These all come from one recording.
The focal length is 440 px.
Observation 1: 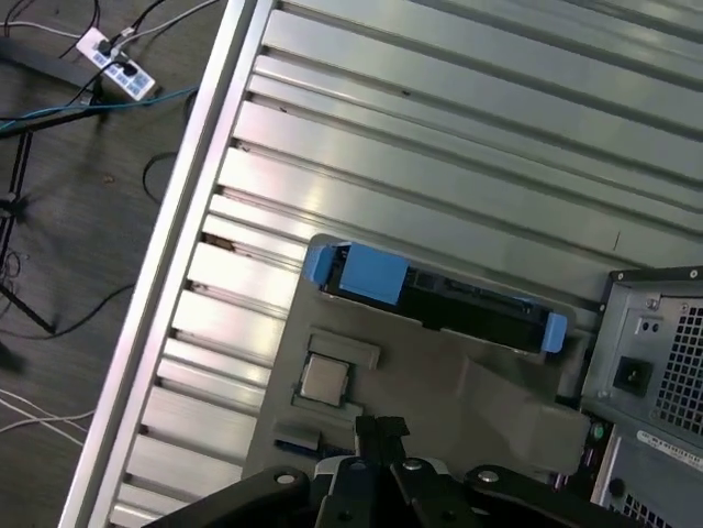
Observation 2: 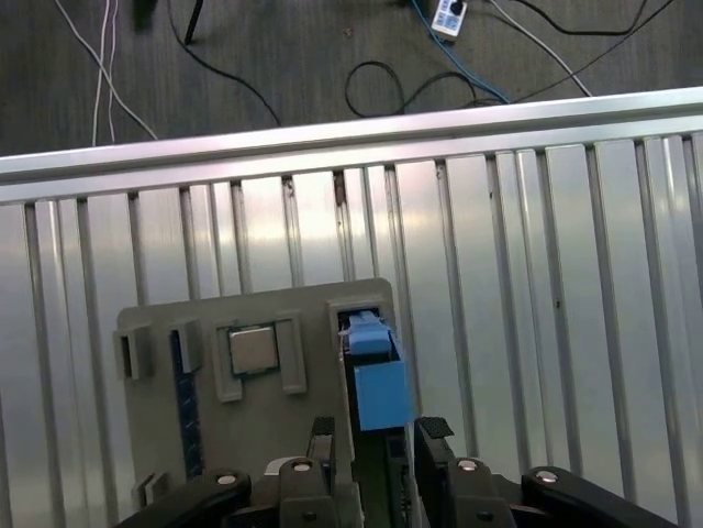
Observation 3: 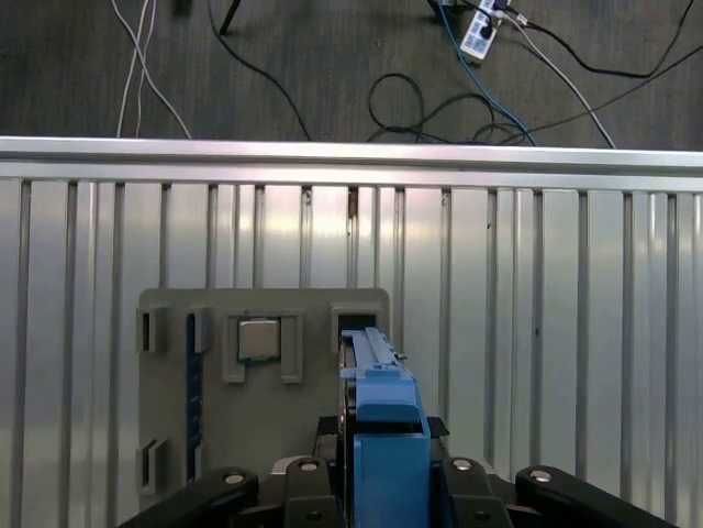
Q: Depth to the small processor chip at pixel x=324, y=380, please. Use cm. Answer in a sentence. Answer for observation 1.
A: The estimated depth of the small processor chip at pixel x=324, y=380 from the camera is 32.7 cm.
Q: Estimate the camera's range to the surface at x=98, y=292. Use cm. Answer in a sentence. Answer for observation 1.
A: In camera coordinates, the surface at x=98, y=292 has a depth of 119.1 cm.
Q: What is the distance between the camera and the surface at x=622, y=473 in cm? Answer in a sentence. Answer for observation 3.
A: The camera sees the surface at x=622, y=473 at a depth of 37.5 cm.
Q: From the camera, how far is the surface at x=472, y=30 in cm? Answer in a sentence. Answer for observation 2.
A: The z-distance from the camera to the surface at x=472, y=30 is 120.7 cm.
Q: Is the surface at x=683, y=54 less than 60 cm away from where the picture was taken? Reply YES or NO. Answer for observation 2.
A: NO
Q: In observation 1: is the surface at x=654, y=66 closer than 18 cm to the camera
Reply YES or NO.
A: NO
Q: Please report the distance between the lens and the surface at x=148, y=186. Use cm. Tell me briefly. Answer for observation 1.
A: The depth of the surface at x=148, y=186 is 119.8 cm.
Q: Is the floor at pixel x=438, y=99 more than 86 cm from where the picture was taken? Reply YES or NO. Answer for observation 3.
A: YES
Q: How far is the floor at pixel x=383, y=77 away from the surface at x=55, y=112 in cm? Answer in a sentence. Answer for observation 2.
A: A string stretched from the floor at pixel x=383, y=77 to the surface at x=55, y=112 would measure 91.4 cm.
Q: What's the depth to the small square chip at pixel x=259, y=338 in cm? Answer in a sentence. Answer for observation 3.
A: Along the camera's viewing axis, the small square chip at pixel x=259, y=338 is 35.2 cm out.
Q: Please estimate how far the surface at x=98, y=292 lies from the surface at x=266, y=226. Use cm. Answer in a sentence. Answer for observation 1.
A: The actual distance between the surface at x=98, y=292 and the surface at x=266, y=226 is close to 105.1 cm.
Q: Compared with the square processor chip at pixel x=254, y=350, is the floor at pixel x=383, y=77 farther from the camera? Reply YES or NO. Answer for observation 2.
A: YES
